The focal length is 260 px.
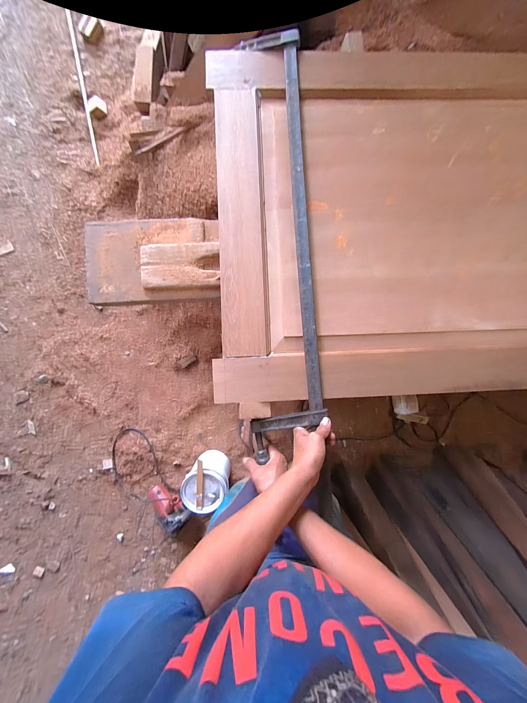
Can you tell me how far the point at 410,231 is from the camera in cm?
61.4

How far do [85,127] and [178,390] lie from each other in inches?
51.04

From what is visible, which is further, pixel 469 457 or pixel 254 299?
pixel 469 457

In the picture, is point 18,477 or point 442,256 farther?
point 18,477

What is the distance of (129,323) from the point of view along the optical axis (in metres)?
1.281

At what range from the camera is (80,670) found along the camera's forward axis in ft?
0.803

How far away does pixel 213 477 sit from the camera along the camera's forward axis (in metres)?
1.090

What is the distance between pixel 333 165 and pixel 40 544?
1.968 m

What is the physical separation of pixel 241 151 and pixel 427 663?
2.758ft

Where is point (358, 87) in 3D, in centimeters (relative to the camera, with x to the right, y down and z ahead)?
(22.3, -62.0, 61.9)

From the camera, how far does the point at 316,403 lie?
0.561 meters

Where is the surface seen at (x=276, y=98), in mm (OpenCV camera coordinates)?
(30, -590, 613)

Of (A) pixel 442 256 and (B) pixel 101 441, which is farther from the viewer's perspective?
(B) pixel 101 441

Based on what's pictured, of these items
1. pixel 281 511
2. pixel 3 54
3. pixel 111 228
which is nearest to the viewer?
pixel 281 511

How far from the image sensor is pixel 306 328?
56.9 centimetres

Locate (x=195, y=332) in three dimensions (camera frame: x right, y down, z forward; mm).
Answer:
(-309, -87, 1202)

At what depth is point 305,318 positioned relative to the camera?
0.571 m

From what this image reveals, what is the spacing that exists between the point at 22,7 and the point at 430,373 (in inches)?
89.45

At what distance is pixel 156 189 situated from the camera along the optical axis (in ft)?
3.230

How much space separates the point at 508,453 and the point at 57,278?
2.475m

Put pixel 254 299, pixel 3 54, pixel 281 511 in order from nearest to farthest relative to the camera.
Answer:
pixel 281 511 → pixel 254 299 → pixel 3 54

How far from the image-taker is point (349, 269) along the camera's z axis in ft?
1.957

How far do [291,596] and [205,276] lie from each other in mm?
593
